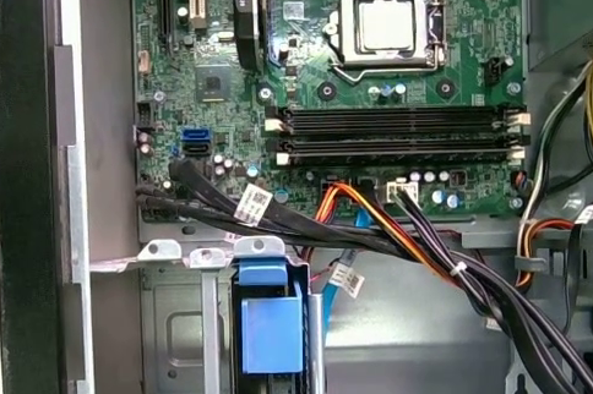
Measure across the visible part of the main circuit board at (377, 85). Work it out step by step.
Real size ≈ 24.5 cm
Opposite edges: (135, 85), (522, 85)
Size in the image = 522 - 135 = 387 px
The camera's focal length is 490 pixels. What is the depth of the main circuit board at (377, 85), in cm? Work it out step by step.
Depth = focal length * real size / size in the image = 490 * 24.5 / 387 = 31.0 cm
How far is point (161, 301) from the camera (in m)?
0.323
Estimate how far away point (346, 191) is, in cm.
27.5
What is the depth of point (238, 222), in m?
0.247
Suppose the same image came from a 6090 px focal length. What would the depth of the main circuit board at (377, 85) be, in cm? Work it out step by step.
Depth = focal length * real size / size in the image = 6090 * 24.5 / 387 = 385.5 cm
